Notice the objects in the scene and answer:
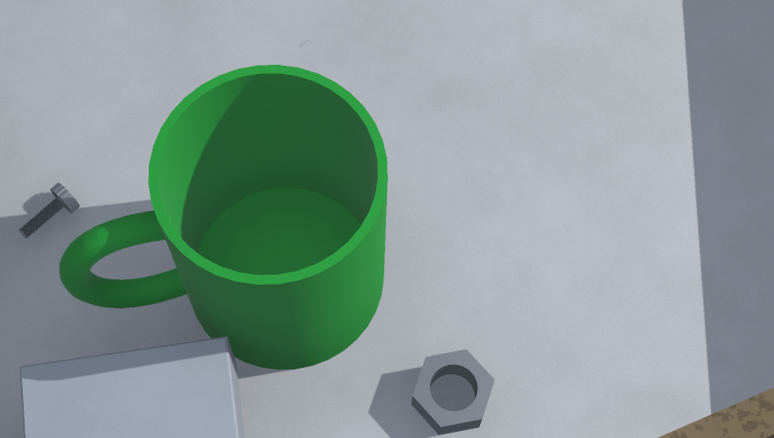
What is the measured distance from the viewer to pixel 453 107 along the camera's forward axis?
1.735 ft

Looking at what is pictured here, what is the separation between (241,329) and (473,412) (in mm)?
87

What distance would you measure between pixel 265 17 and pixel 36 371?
0.17 m

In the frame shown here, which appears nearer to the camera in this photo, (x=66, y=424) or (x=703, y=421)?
(x=703, y=421)

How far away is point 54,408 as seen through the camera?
17.59 inches

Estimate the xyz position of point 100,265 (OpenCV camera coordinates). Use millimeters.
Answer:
(-107, 17, 503)

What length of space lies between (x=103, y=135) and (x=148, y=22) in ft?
0.17

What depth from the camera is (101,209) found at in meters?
0.51

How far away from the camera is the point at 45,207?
0.50 metres

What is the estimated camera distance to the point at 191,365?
0.45 metres

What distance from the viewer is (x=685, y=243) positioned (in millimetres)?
510

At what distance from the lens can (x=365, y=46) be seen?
538mm

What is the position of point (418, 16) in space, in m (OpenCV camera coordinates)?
(0.013, -0.081, 0.543)

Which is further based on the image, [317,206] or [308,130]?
[317,206]

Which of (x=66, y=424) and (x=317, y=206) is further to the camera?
(x=317, y=206)

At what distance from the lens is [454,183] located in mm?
517

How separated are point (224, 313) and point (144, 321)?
0.223 ft
